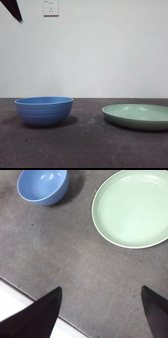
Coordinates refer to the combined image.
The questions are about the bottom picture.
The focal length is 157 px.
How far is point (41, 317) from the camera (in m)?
0.089
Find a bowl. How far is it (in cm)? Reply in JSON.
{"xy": [42, 185], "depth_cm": 44.1}
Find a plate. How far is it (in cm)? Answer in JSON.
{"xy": [140, 206], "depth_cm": 36.1}
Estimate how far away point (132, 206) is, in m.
0.366
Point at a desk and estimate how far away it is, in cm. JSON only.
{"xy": [92, 268], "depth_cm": 34.7}
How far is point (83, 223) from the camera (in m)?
0.388
